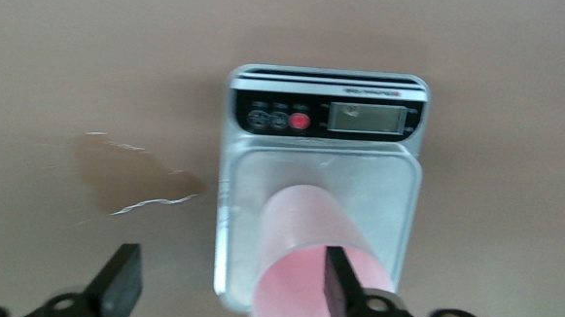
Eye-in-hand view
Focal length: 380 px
The physical length of the darker stain seen at (127, 182) comes to roughly nine centimetres.
